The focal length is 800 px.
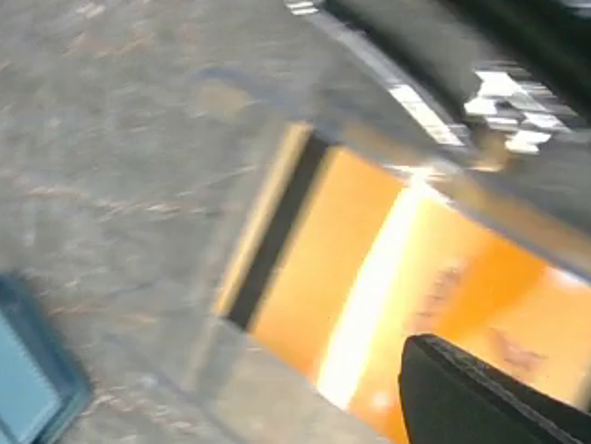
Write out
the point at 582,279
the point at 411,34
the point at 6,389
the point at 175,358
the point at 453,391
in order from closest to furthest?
the point at 453,391 → the point at 582,279 → the point at 411,34 → the point at 175,358 → the point at 6,389

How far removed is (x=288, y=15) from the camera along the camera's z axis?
291 millimetres

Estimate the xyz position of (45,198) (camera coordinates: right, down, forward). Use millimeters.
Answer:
(-115, -11, 355)

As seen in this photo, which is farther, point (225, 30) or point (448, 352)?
point (225, 30)

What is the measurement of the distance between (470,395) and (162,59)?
0.233 metres

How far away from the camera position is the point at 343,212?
27.9 cm

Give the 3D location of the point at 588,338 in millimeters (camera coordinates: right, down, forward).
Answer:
(83, 34, 241)

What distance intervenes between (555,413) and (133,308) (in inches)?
9.70

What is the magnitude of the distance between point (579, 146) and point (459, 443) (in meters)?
0.141

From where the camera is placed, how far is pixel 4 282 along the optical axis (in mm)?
362

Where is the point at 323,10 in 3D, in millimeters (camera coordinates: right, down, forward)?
(8, -72, 278)

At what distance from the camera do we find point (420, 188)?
0.874 feet

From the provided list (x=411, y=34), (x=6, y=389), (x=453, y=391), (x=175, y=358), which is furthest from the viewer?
(x=6, y=389)

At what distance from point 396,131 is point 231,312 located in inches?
3.63

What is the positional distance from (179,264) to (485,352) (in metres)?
0.124

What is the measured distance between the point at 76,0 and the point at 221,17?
7.9cm

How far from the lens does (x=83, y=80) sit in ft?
1.117

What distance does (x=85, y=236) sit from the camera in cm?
34.3

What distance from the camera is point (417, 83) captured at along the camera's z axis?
0.262 metres

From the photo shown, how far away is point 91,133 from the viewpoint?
1.115 feet

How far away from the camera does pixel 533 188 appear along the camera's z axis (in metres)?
0.252

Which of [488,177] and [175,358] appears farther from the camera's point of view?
[175,358]
